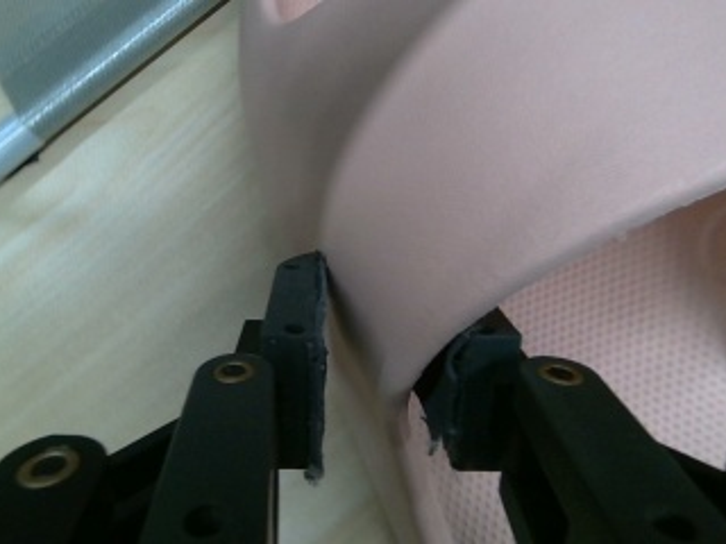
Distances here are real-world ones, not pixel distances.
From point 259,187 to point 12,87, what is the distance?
7.9cm

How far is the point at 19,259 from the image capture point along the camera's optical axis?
0.461ft

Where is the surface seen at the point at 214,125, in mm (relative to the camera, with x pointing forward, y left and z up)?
(148, 46, 45)

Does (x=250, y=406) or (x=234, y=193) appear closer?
(x=250, y=406)

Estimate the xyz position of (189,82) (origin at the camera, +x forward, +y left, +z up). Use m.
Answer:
(0.148, 0.054, 0.059)

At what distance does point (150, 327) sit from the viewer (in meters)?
0.14

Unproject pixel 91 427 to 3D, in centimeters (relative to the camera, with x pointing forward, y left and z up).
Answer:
(13.7, 8.0, -4.6)

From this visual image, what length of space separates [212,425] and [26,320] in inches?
4.46

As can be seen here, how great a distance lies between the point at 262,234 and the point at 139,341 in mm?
48

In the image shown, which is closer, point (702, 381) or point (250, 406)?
point (250, 406)

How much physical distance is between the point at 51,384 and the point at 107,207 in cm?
5.5

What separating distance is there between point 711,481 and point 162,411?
0.13m

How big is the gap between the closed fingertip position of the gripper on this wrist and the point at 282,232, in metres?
0.04

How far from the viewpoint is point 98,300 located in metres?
0.14

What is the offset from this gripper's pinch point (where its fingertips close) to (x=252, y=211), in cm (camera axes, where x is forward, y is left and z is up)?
(3.3, 3.5, 2.5)

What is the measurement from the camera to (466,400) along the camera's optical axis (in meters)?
0.08

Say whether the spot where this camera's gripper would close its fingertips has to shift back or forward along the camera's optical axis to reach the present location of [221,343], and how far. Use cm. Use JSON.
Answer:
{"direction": "forward", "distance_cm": 2.9}

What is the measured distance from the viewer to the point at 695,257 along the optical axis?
138mm

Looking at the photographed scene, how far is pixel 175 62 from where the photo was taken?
149mm

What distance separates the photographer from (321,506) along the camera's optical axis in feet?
0.45

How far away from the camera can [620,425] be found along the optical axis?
6.5 cm

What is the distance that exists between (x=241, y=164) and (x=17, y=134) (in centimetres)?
6.4

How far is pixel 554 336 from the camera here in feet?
0.46

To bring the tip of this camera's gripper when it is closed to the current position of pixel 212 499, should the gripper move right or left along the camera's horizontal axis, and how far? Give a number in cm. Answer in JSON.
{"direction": "left", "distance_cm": 1.8}

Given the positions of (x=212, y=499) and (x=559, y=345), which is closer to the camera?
(x=212, y=499)
